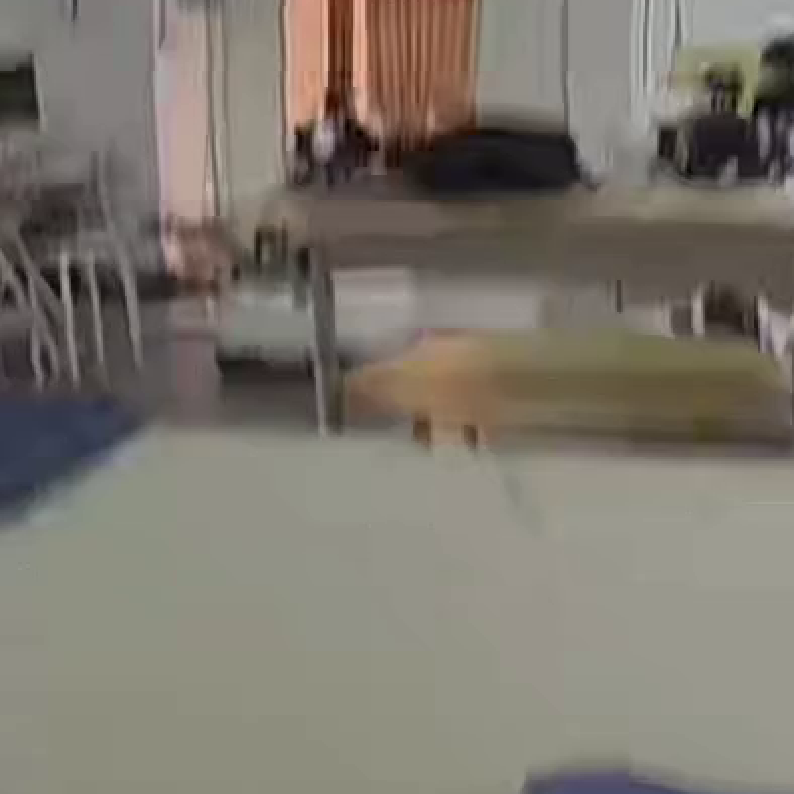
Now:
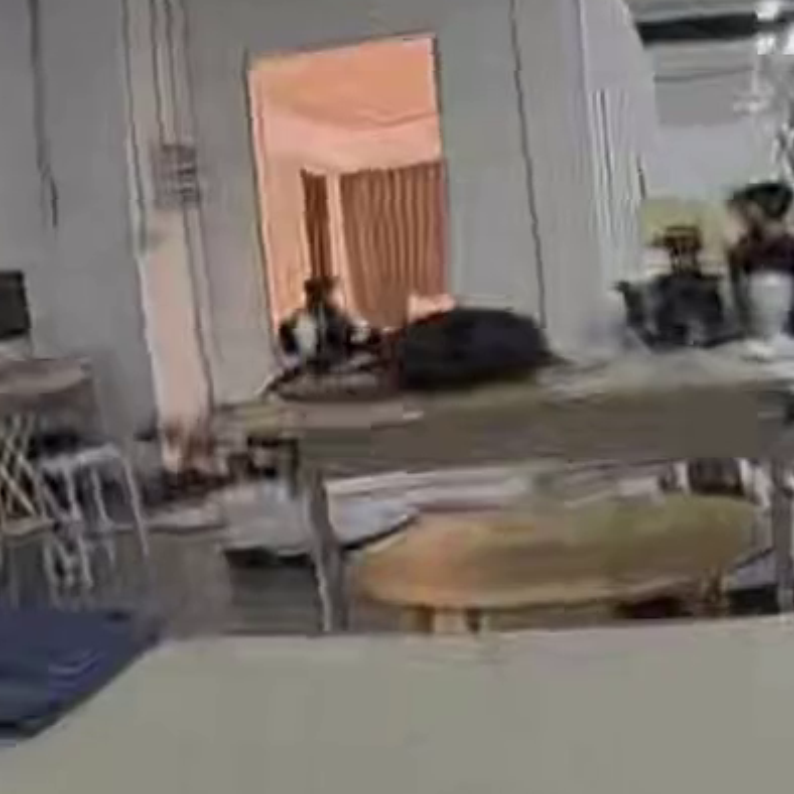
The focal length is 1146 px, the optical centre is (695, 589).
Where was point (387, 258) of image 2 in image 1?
[409, 79]
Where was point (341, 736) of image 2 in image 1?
[336, 543]
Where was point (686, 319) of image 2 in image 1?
[721, 159]
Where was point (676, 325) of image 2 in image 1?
[710, 164]
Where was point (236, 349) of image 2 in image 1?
[248, 154]
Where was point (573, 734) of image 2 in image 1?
[590, 562]
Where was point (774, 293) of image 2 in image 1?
out of view
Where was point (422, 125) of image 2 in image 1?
out of view
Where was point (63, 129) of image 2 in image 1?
out of view
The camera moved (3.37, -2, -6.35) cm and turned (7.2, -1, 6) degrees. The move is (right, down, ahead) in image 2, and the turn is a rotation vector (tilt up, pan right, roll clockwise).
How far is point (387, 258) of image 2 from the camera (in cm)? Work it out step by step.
In image 1: (409, 79)
Lens distortion: too large to triangulate
Estimated depth ≈ 654.8 cm
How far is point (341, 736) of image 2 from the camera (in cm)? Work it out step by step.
In image 1: (336, 543)
Lens distortion: too large to triangulate
Estimated depth ≈ 80.8 cm
